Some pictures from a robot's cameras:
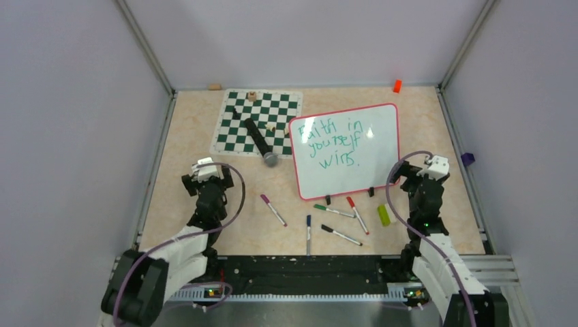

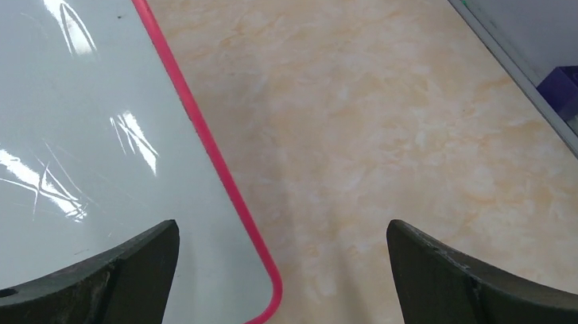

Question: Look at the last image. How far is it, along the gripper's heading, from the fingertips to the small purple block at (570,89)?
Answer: roughly 6.7 inches

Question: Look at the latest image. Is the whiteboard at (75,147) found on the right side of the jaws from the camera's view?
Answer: no

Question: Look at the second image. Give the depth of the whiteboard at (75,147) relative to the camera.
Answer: roughly 6.6 inches

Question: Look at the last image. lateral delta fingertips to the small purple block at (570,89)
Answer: right: 9.6 inches

